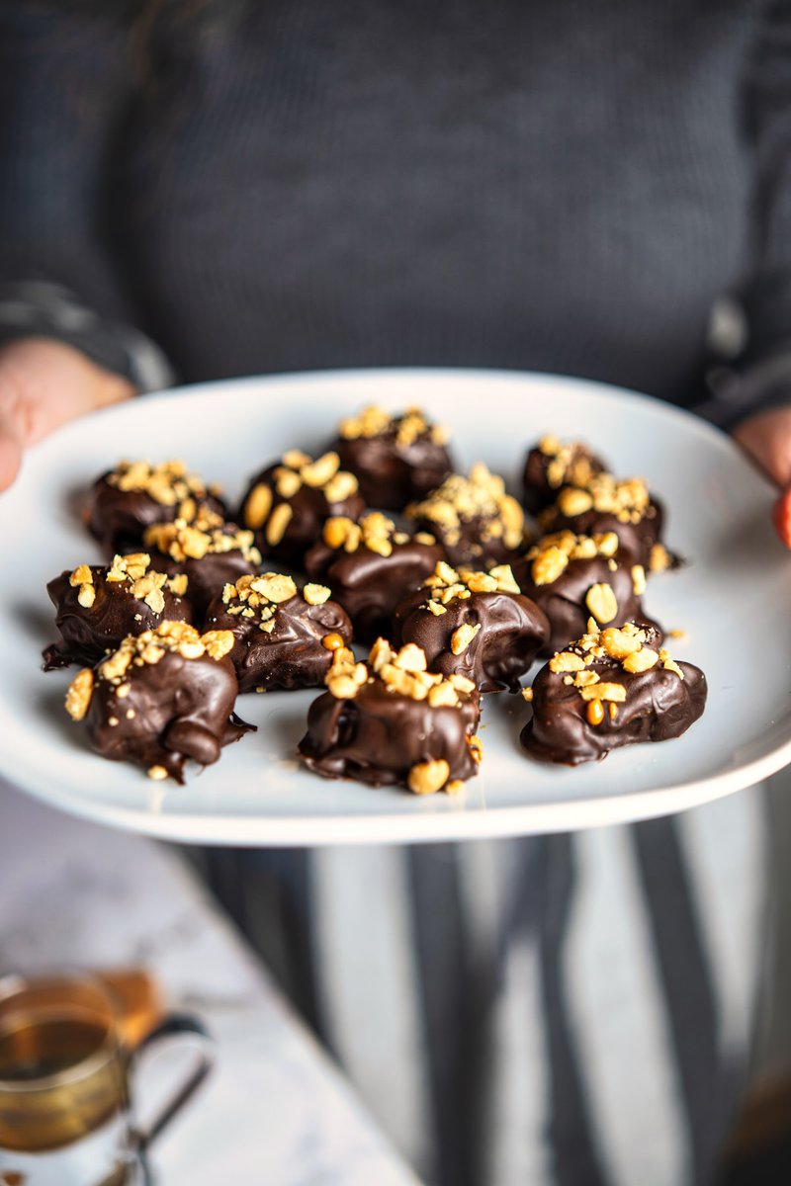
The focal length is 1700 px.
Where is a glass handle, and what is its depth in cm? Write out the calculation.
Pixel: (190, 1079)
Opposite edges: (143, 1151), (190, 1014)
Span in the image = sqrt((190 - 143)^2 + (1151 - 1014)^2) = 145 px
Physical span ≈ 4.6 cm
Distance = focal length * physical span / span in the image = 1700 * 4.6 / 145 = 53.9 cm
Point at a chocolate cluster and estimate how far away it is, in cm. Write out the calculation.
Pixel: (161, 700)
Opposite edges: (73, 719), (235, 681)
Span in the image = sqrt((235 - 73)^2 + (719 - 681)^2) = 166 px
Physical span ≈ 4.5 cm
Distance = focal length * physical span / span in the image = 1700 * 4.5 / 166 = 46.1 cm
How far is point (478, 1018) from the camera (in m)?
0.718
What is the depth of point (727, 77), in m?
0.665
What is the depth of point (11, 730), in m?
0.468
